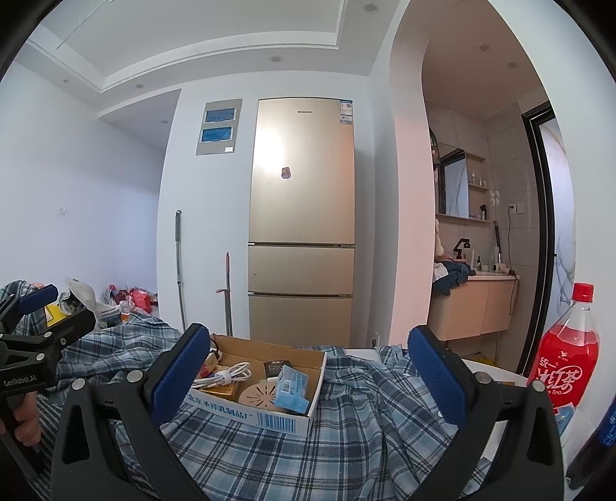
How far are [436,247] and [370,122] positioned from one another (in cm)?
112.1

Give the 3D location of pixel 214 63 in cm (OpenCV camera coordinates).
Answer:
(-79.0, -165.4, 139.3)

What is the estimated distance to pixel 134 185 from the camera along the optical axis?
261.5cm

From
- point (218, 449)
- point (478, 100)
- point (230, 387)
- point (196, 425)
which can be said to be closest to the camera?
point (218, 449)

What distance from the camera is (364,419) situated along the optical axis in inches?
10.66

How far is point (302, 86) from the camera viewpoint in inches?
62.93

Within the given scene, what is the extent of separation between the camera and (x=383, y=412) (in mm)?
271

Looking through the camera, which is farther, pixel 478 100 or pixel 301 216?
pixel 478 100

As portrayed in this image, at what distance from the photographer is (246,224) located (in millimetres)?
1660

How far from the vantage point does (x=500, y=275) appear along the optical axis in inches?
47.46

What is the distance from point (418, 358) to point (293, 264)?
1.069 m

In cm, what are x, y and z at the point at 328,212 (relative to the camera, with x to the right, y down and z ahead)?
(10.4, -21.8, 114.4)

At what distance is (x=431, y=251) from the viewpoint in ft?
4.028

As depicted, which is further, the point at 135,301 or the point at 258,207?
the point at 135,301

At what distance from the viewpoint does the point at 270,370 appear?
1.172 ft

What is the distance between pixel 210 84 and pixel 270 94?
60.9cm

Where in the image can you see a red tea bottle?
(566, 366)

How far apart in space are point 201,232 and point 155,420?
1.790 meters

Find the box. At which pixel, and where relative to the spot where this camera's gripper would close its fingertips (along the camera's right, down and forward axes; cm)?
(277, 418), offset (-3.7, 16.1, 11.0)

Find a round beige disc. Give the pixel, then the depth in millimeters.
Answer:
[262, 393], 300 millimeters
